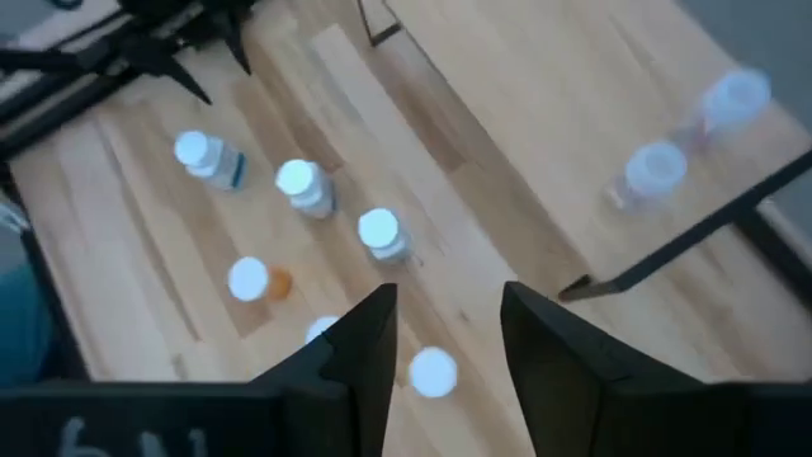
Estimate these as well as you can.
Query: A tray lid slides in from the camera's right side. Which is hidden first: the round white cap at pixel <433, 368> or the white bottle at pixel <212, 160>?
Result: the round white cap
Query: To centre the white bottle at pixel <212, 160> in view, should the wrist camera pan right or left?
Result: left
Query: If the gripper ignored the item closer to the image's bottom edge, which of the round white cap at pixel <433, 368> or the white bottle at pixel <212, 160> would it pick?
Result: the white bottle
